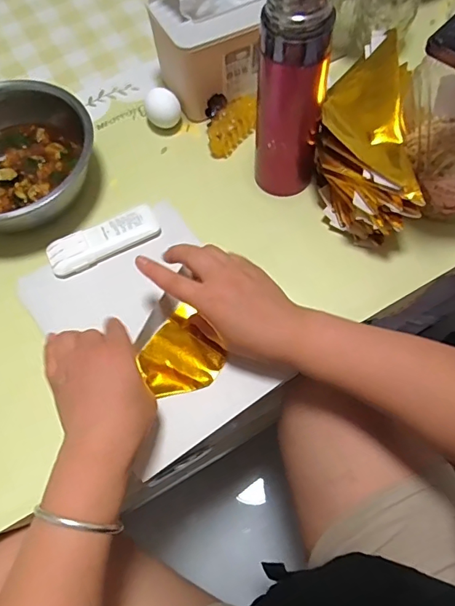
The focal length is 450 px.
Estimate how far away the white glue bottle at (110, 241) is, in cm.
50.5
